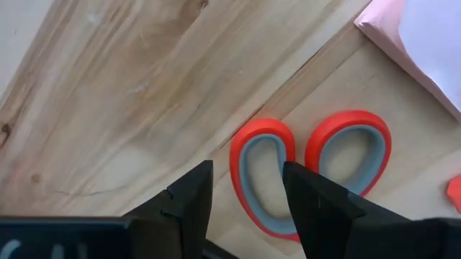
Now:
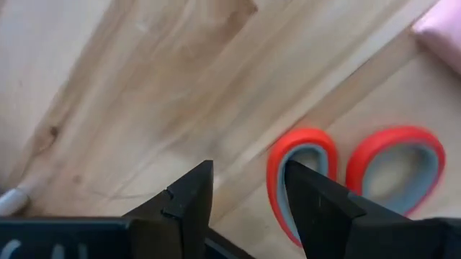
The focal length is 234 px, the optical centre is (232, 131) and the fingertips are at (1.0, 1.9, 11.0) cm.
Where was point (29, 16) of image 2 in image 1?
out of view
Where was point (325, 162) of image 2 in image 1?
[283, 150]
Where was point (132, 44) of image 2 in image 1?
[84, 36]
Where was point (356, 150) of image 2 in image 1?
[310, 136]
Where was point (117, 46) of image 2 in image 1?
[68, 39]
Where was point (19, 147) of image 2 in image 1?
out of view
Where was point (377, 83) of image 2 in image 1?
[326, 74]
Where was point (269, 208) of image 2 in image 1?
[235, 198]
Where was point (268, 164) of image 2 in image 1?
[230, 155]
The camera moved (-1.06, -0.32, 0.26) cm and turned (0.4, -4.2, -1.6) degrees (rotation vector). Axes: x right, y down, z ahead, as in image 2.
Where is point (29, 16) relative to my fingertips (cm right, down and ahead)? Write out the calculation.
Same point in image 1: out of view, so can't triangulate
Depth by eye ~ 9.0 cm
Right of the camera = (x - centre x) * depth / focal length = (29 - 232) * 9.0 / 234 = -7.8 cm
Down from the camera = (y - centre y) * depth / focal length = (16 - 131) * 9.0 / 234 = -4.4 cm
Offset = (right, down, depth) - fingertips = (-7.8, -4.4, 9.0) - (1.0, 1.9, 11.0) = (-8.8, -6.3, -2.0) cm
Between the fingers? no
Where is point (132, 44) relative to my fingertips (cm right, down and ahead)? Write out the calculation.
Same point in image 1: (84, 36)
Lens distortion: small
With the camera's turn undone = (84, 36) rotated by (-0.4, 4.2, 1.6) degrees = (110, 38)
Parallax in x = 110 - 132 = -22 px
Pixels from centre = 110 - 232 = -122 px
Depth = (focal length * move right - pixels from centre * move ahead) / parallax = (234 * (-1.06) - (-122) * 0.26) / (-22) = (-248.04 - (-31.72)) / (-22) = -216.32 / (-22) = 9.8 cm
Right of the camera = (x - centre x) * depth / focal length = (132 - 232) * 9.8 / 234 = -4.2 cm
Down from the camera = (y - centre y) * depth / focal length = (44 - 131) * 9.8 / 234 = -3.6 cm
Offset = (right, down, depth) - fingertips = (-4.2, -3.6, 9.8) - (1.0, 1.9, 11.0) = (-5.2, -5.5, -1.2) cm
Between the fingers? no
